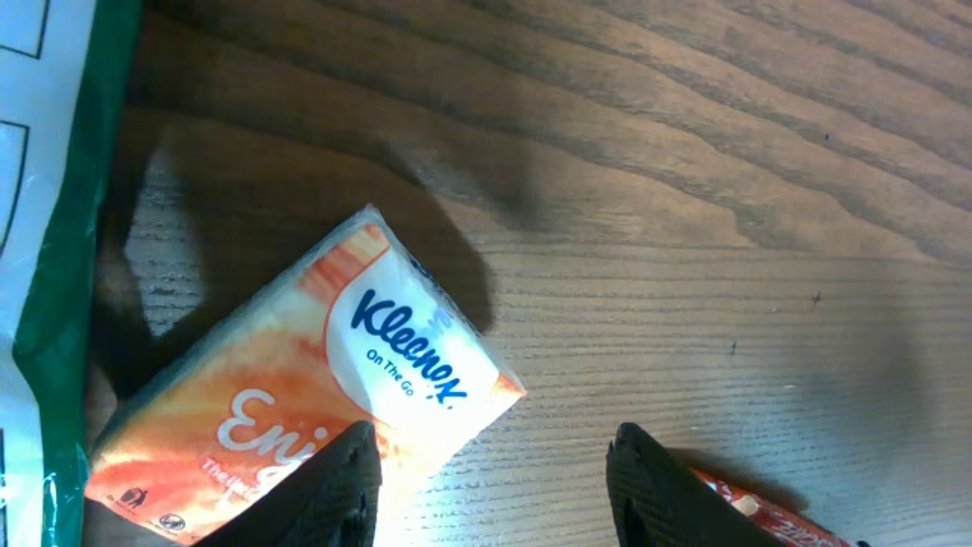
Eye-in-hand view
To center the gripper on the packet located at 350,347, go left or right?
left

